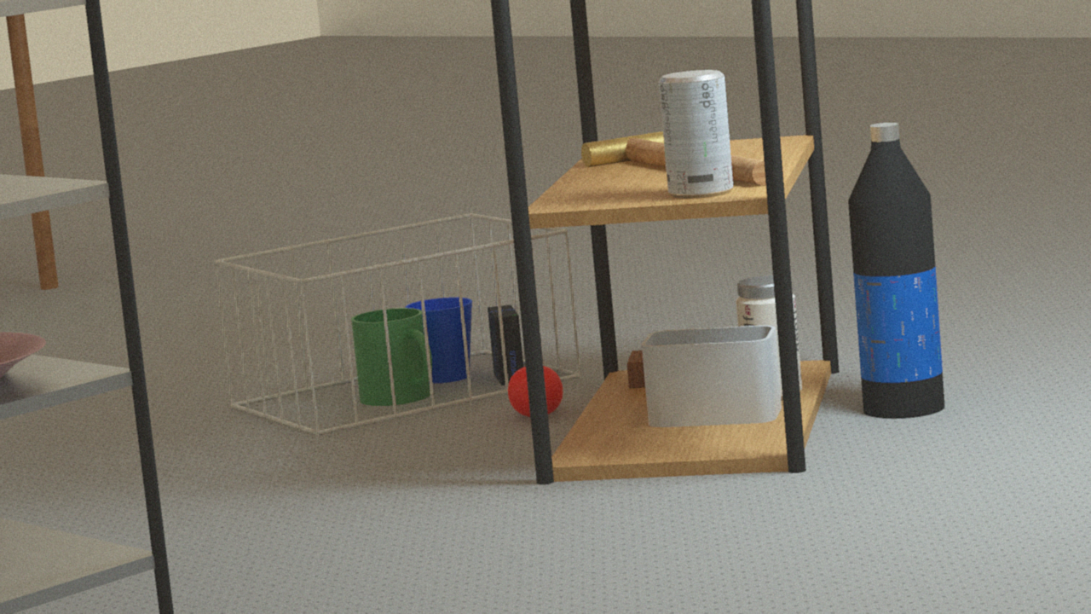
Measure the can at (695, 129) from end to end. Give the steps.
Physical span ≈ 12.7 cm
Edges: (690, 71), (701, 197)
Span in the image = √((701 − 690)² + (197 − 71)²) = 126 px
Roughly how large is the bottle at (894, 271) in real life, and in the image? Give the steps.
Physical span ≈ 31.6 cm
Edges: (884, 123), (904, 418)
Span in the image = √((904 − 884)² + (418 − 123)²) = 296 px
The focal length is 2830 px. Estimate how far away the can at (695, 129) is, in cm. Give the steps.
Depth = focal length × physical span ÷ span in the image = 2830 × 12.7 ÷ 126 = 285.2 cm
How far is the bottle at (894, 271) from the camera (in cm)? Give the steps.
Depth = focal length × physical span ÷ span in the image = 2830 × 31.6 ÷ 296 = 302.1 cm
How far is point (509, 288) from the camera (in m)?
4.005
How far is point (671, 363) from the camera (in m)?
3.001
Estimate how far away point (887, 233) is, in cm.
298.4
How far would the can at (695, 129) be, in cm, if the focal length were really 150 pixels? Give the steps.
Depth = focal length × physical span ÷ span in the image = 150 × 12.7 ÷ 126 = 15.1 cm
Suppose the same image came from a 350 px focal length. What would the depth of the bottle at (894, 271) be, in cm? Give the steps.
Depth = focal length × physical span ÷ span in the image = 350 × 31.6 ÷ 296 = 37.4 cm
